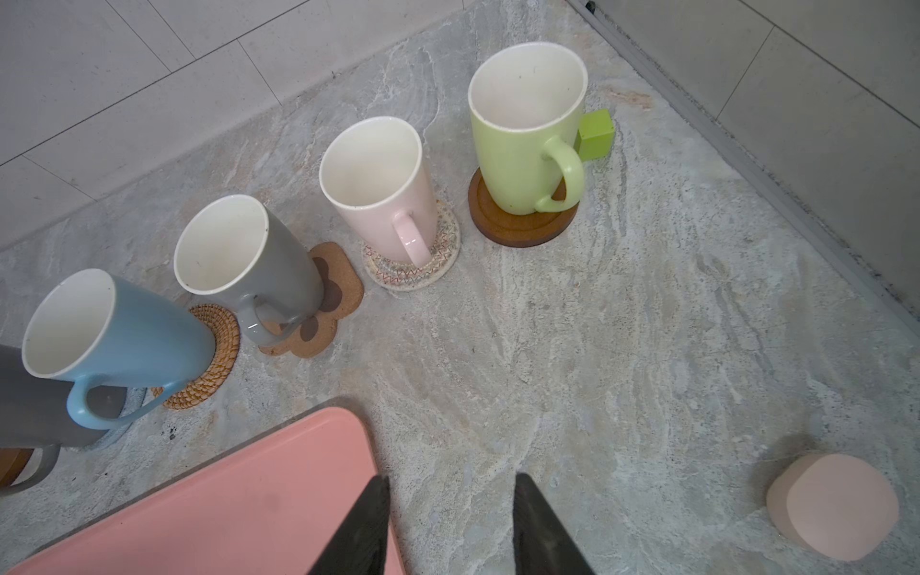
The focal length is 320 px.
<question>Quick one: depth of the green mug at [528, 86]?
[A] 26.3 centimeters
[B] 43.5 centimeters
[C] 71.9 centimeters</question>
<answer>[A] 26.3 centimeters</answer>
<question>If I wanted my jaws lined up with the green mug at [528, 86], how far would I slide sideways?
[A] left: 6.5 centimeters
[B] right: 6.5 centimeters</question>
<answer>[B] right: 6.5 centimeters</answer>
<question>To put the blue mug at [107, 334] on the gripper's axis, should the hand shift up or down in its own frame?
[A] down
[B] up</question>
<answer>[A] down</answer>
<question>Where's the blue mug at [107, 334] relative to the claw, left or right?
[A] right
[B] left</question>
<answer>[B] left</answer>
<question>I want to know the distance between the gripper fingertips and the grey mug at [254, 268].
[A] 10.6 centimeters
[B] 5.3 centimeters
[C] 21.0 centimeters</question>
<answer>[C] 21.0 centimeters</answer>
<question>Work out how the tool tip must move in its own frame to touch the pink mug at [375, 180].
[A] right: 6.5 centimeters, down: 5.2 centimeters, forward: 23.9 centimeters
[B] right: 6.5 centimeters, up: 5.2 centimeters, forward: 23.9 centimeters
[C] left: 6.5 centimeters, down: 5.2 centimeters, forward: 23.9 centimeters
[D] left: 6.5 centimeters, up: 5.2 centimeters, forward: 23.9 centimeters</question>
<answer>[D] left: 6.5 centimeters, up: 5.2 centimeters, forward: 23.9 centimeters</answer>
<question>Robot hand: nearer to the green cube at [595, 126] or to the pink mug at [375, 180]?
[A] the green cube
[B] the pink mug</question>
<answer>[B] the pink mug</answer>
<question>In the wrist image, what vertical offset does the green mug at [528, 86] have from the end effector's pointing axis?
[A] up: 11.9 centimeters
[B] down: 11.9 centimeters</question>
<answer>[A] up: 11.9 centimeters</answer>
